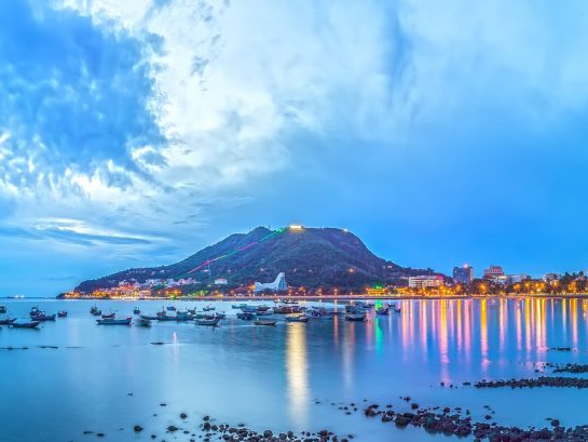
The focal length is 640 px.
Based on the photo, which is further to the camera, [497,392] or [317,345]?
[317,345]

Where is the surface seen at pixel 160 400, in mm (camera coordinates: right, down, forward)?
(-6003, 8328, 30814)

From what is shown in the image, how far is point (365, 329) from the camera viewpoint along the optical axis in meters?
76.5

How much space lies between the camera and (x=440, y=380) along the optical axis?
32801 millimetres

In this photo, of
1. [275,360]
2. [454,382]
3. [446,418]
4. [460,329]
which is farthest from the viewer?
[460,329]

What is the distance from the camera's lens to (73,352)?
55.0 meters

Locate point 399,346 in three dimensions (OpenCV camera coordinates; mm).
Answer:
(9228, 10869, 54211)

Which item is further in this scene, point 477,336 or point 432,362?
point 477,336

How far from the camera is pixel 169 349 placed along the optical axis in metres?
55.7

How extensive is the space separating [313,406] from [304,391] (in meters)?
4.21

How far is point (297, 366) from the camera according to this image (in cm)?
4116

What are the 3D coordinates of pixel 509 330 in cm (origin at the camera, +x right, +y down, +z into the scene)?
(2381, 1212, 6746)

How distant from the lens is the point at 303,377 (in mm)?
36206

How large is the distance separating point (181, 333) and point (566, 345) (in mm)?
43701

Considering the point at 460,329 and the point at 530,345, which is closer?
the point at 530,345

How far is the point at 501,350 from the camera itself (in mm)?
46592

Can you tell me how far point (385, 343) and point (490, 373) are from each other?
2383cm

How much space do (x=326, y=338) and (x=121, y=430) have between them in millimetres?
39665

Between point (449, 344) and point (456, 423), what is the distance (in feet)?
113

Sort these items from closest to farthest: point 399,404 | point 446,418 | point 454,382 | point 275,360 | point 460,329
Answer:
point 446,418, point 399,404, point 454,382, point 275,360, point 460,329

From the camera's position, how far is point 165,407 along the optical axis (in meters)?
28.7

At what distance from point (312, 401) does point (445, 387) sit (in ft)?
22.1

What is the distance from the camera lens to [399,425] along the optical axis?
2191 centimetres
